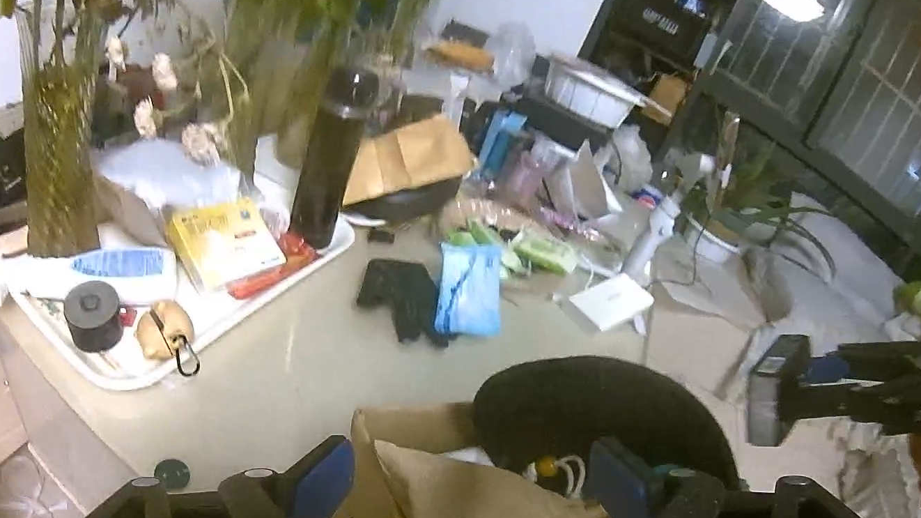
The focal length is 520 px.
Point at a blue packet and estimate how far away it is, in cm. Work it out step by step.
Location: (467, 288)
Opposite edges: (439, 289), (499, 290)
Size in pixels = sqrt((499 - 439)^2 + (290 - 289)^2) = 60 px
Real size: about 7.3 cm
Depth = focal length * real size / size in pixels = 520 * 7.3 / 60 = 63.3 cm
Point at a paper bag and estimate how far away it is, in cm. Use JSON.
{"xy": [421, 153], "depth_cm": 71.1}
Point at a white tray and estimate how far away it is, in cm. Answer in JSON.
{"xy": [122, 367], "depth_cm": 38.2}
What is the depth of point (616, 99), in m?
1.015
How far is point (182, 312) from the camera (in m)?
0.413
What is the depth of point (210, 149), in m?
0.264
